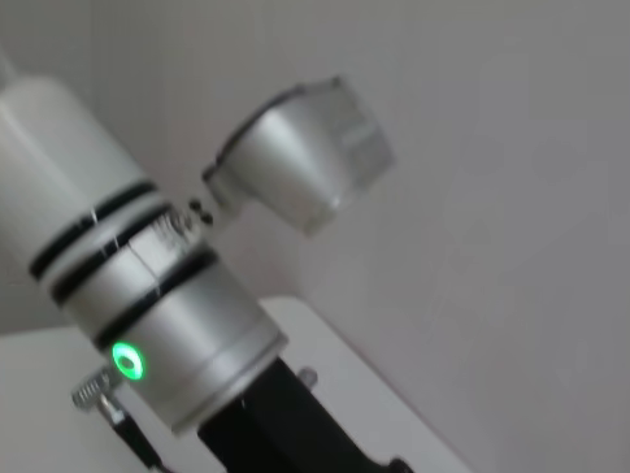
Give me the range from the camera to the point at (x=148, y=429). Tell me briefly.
Approximately 66.2 centimetres.
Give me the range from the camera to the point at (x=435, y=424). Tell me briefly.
Approximately 69.6 centimetres.
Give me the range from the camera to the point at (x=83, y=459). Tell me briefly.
Approximately 61.8 centimetres.
